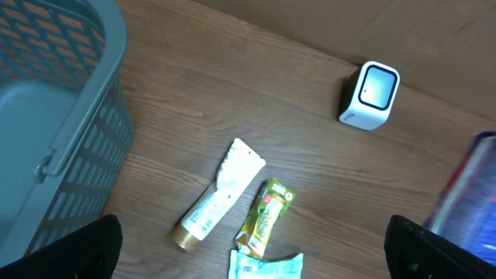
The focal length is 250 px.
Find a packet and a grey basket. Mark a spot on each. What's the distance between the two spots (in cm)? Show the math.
Packet: pixel (276, 197), depth ~ 44.7 cm
Grey basket: pixel (66, 122), depth ~ 19.5 cm
Gap in the image plane ~ 22.2 cm
Depth gap = 44.7 - 19.5 = 25.2 cm
Straight-line distance = sqrt(gap in the image plane**2 + depth gap**2) = sqrt(22.2**2 + 25.2**2) = 33.6 cm
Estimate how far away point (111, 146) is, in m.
0.338
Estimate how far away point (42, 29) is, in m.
0.291
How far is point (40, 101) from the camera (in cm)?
43.1
